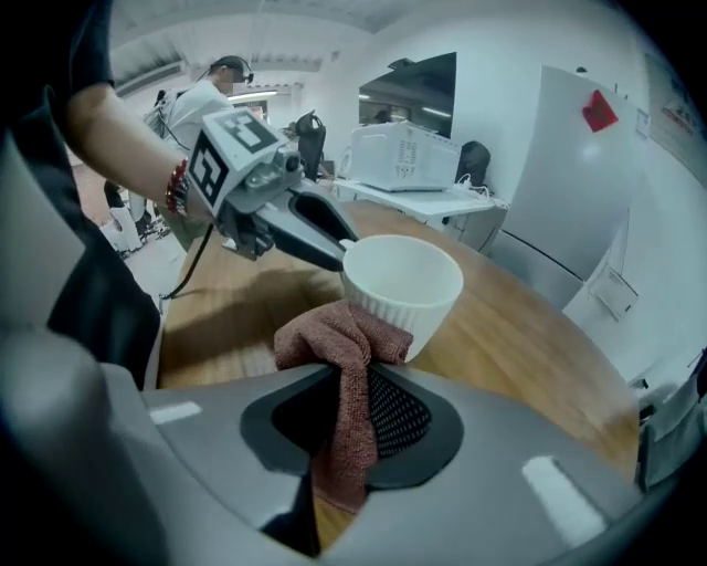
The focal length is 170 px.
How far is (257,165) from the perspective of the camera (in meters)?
0.123

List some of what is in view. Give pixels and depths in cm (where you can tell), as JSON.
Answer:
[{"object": "mug", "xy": [402, 287]}, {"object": "white appliance", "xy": [402, 155], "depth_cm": 50.8}, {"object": "reddish-brown cloth", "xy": [344, 387]}]

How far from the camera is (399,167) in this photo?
0.538m

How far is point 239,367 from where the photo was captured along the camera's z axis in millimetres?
140

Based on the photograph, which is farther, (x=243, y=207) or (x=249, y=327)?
(x=249, y=327)

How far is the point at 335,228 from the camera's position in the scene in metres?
0.191

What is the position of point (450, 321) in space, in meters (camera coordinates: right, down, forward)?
(0.122, 0.054, 0.198)

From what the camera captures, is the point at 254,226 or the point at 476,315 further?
the point at 476,315

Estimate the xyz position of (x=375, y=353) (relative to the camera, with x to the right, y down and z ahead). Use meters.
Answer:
(0.012, 0.048, 0.102)

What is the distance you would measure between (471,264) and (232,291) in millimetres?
433

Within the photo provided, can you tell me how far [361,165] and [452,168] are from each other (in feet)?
1.437

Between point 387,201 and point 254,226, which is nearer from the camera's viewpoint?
point 254,226

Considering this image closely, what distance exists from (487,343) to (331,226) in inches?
9.56

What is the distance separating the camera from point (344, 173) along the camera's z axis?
2.390 metres

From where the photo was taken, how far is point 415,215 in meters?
0.468

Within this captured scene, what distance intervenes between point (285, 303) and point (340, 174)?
2886 millimetres

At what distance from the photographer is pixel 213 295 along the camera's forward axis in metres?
0.211

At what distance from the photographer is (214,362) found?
139mm
